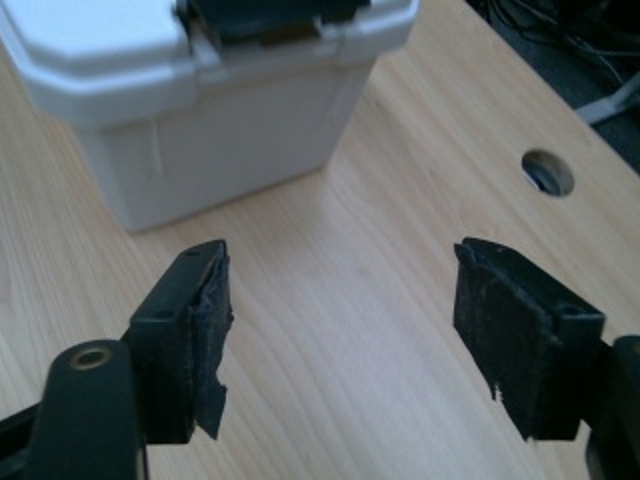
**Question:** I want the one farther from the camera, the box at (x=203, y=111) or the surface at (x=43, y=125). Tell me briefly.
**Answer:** The surface at (x=43, y=125), by depth.

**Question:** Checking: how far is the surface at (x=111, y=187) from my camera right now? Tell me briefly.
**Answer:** I'd estimate 22.0 cm.

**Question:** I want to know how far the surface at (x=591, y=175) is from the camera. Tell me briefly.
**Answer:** Roughly 38.5 cm from the viewpoint.

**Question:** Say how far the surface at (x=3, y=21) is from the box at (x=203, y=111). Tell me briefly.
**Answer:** About 8.4 cm, straight-line.

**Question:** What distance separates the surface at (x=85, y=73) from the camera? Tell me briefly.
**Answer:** Its depth is about 15.7 cm.

